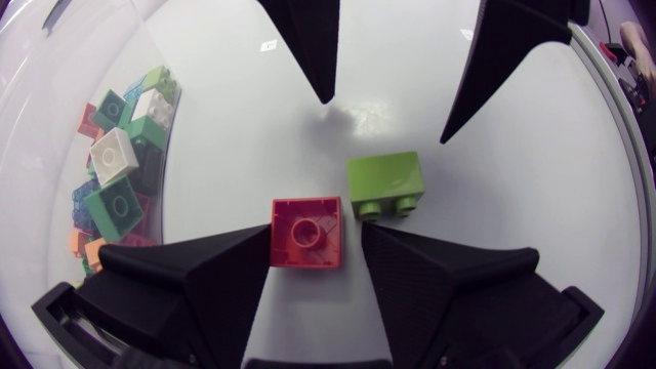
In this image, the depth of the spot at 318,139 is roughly 14.3cm.
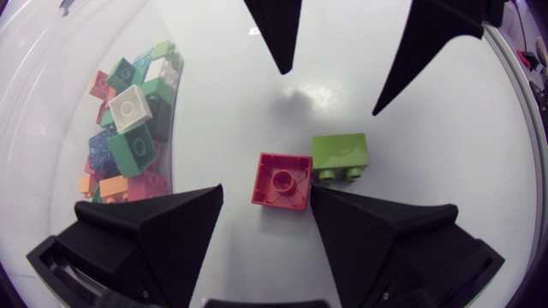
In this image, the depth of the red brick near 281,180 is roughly 12.0cm.
